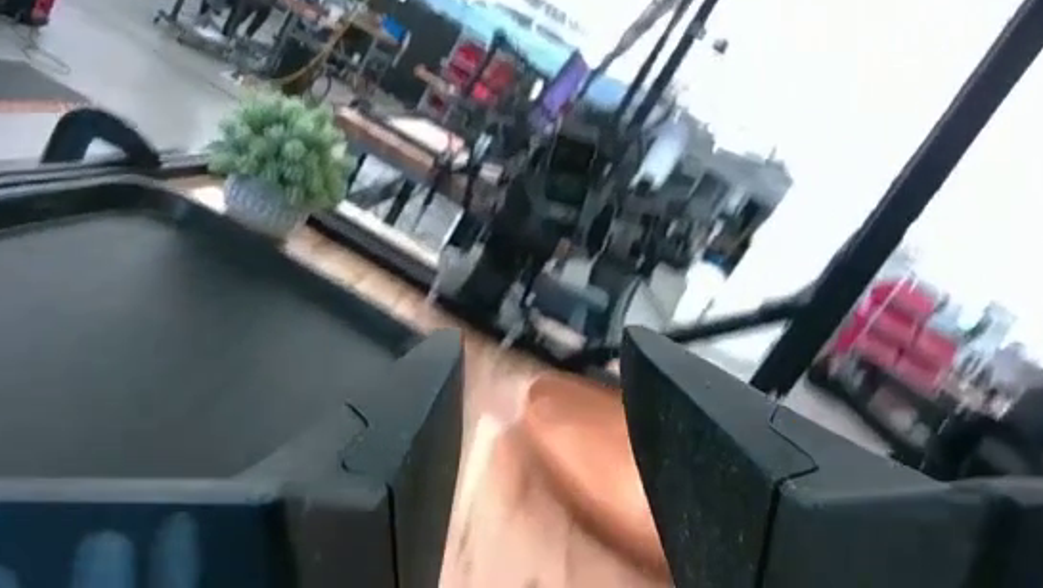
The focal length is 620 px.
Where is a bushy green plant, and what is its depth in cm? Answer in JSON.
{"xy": [280, 146], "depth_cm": 62.7}
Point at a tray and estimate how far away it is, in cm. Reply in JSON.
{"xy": [131, 366], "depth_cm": 38.2}
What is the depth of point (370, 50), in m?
5.124
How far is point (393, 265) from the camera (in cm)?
78.9
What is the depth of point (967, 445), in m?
0.721
